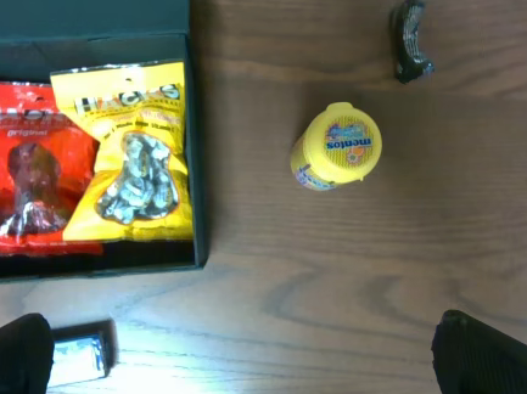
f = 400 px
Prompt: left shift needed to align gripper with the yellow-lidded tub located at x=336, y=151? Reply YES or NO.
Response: NO

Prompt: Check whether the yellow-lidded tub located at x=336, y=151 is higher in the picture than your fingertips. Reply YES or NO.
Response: YES

